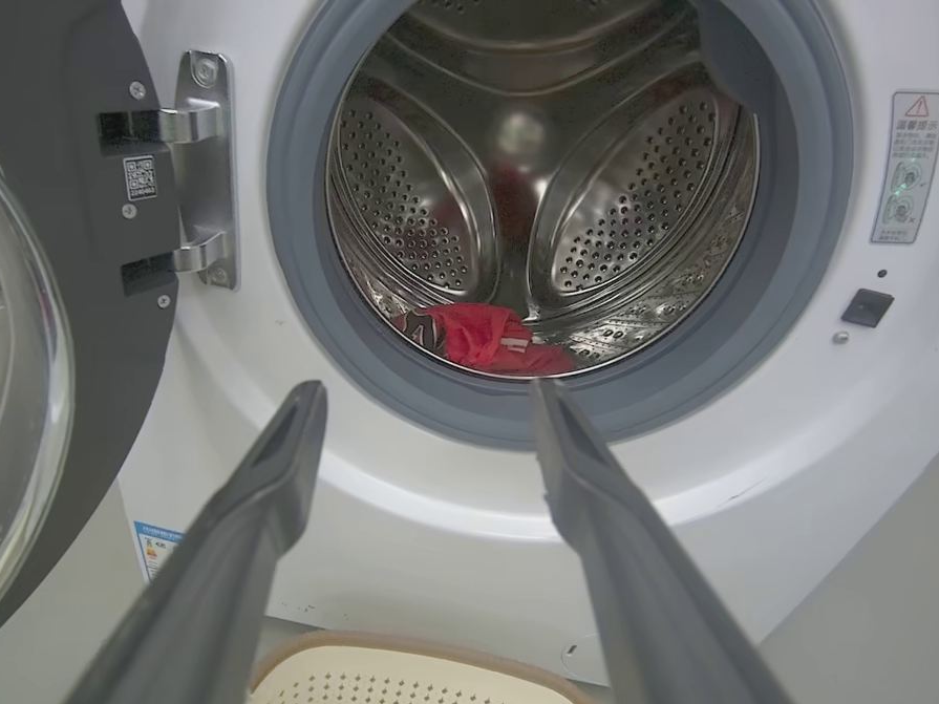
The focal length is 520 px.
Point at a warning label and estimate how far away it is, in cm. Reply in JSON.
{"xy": [916, 106], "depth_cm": 25.1}
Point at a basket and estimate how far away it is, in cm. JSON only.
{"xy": [356, 694], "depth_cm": 45.9}
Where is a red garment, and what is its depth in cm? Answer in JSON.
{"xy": [487, 344], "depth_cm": 48.8}
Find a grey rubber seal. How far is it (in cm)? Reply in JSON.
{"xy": [771, 54], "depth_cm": 24.4}
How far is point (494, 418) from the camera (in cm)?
39.6
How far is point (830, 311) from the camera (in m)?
0.32
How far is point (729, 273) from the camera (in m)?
0.36
